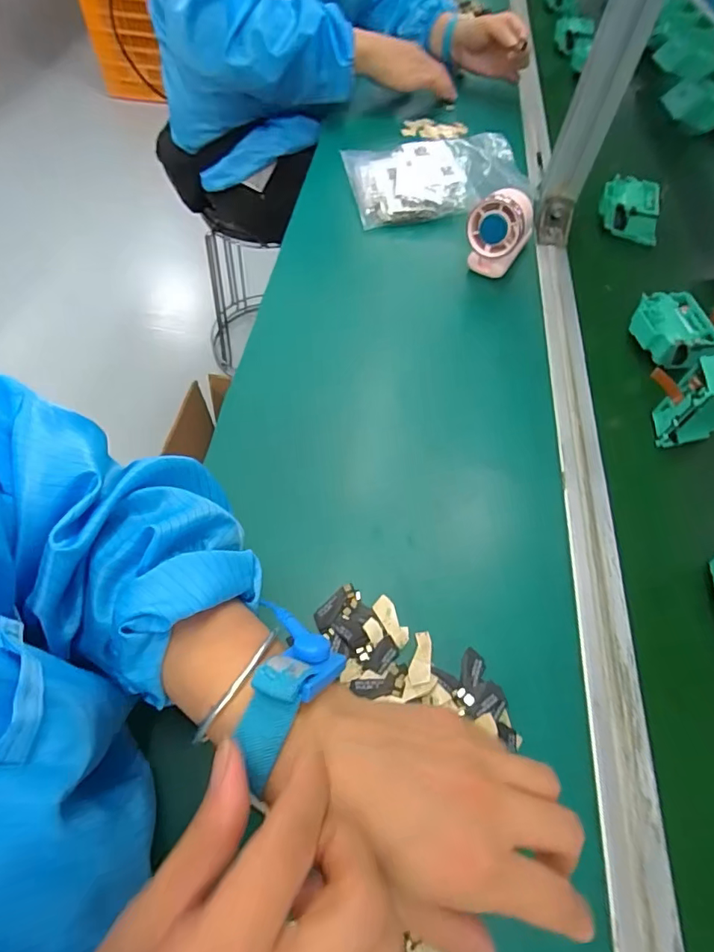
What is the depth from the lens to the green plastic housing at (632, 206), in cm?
64.0
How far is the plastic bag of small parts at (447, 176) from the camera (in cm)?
64.1
